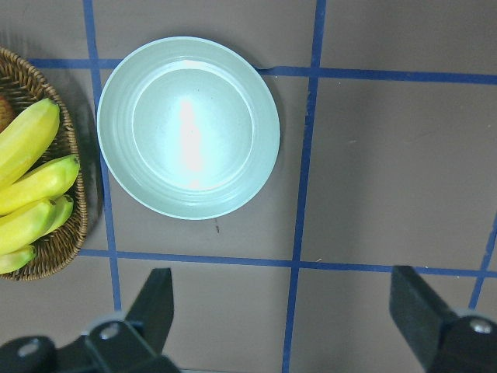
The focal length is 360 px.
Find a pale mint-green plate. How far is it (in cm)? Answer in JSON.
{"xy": [189, 123], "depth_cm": 40.4}
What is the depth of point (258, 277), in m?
0.48
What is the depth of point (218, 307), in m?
0.50
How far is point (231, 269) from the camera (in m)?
0.47
